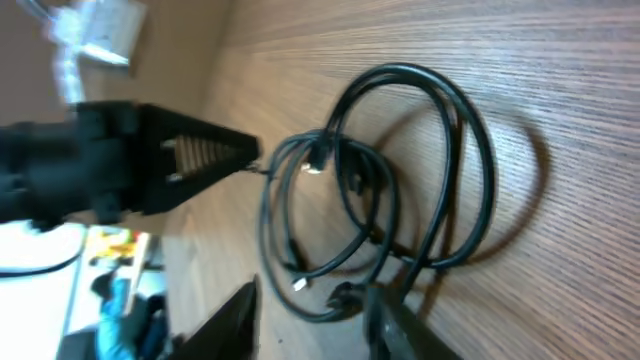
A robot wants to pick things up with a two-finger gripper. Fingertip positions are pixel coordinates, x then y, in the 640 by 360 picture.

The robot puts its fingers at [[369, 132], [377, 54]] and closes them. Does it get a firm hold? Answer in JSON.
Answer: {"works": false, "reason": "off_balance"}

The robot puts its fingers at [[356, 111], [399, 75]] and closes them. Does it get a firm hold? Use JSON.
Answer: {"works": false, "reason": "finger_hits_object"}

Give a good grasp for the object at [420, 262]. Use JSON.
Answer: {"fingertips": [[412, 135], [504, 62]]}

